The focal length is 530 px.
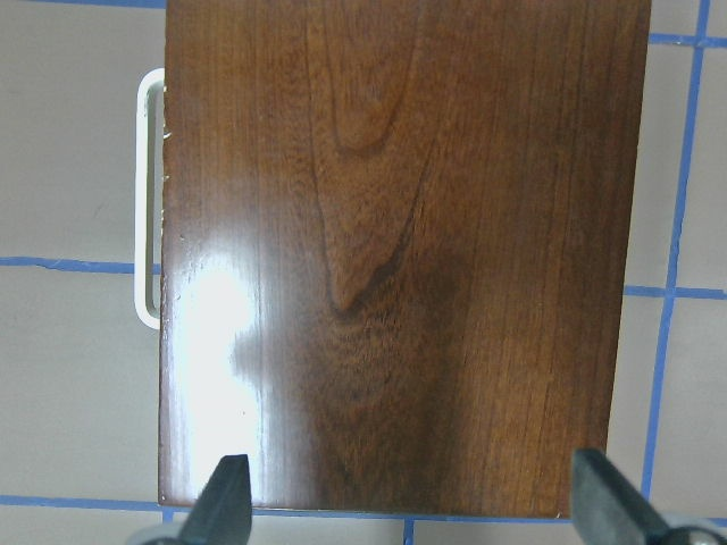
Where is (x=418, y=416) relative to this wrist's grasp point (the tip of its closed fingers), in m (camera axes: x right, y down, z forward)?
(0.017, 0.024, 0.141)

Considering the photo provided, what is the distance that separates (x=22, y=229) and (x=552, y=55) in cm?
47.6

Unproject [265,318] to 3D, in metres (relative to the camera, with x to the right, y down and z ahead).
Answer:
(-0.056, 0.024, 0.292)

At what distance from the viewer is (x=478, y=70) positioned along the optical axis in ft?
0.93

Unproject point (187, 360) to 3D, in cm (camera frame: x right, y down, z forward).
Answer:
(-9.9, 4.8, 29.2)

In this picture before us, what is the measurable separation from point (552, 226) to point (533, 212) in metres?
0.01

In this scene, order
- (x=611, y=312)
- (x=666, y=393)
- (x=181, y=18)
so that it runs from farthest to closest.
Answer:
(x=666, y=393) → (x=611, y=312) → (x=181, y=18)

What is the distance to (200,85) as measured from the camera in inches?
10.93

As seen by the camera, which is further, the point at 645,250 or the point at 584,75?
the point at 645,250

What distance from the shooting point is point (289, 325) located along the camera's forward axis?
293 mm

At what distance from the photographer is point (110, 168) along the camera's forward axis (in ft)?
1.60

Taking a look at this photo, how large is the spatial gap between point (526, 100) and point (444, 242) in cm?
8.8

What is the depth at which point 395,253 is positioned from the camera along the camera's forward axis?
0.954 feet

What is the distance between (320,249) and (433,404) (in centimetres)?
10.9

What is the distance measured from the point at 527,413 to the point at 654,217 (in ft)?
1.03

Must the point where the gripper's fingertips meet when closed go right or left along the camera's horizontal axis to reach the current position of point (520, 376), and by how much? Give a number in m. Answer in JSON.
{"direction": "right", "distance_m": 0.076}

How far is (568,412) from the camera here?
11.98 inches

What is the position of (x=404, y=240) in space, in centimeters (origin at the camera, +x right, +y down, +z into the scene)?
(2.1, -1.9, 29.0)

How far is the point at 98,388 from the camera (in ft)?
1.67

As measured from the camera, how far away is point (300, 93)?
0.919 feet

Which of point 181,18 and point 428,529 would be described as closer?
point 181,18

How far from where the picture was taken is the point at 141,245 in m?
0.37

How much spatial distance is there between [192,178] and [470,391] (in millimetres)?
194

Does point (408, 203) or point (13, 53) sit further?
point (13, 53)

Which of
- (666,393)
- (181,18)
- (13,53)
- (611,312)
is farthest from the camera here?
(666,393)

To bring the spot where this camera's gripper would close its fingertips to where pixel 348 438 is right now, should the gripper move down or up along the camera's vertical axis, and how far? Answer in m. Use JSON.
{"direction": "down", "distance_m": 0.037}

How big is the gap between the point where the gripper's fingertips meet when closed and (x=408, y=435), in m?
0.15
